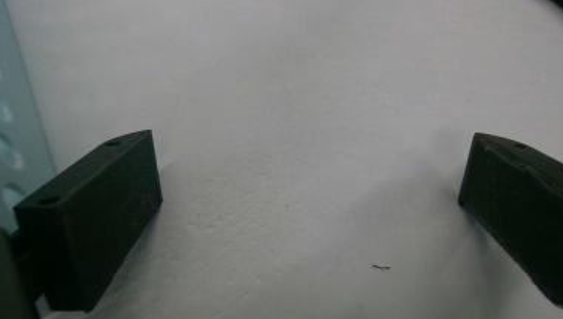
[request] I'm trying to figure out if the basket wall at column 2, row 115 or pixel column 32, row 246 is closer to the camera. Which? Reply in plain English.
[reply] Measured from the camera, the closer of the basket wall at column 2, row 115 and pixel column 32, row 246 is pixel column 32, row 246.
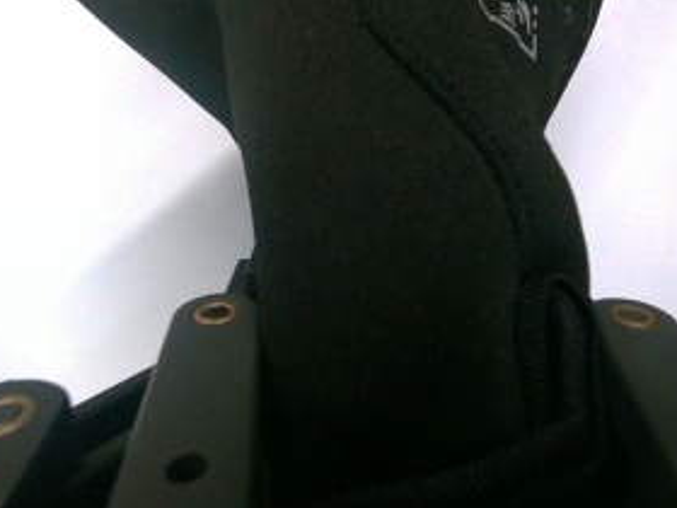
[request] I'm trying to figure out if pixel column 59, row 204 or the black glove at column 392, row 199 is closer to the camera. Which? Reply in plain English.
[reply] Measured from the camera, the closer of pixel column 59, row 204 and the black glove at column 392, row 199 is the black glove at column 392, row 199.
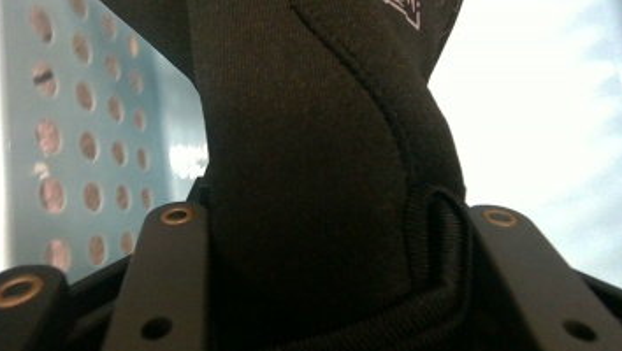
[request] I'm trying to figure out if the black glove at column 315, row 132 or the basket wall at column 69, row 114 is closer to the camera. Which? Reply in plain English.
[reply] Measured from the camera, the closer of the black glove at column 315, row 132 and the basket wall at column 69, row 114 is the black glove.
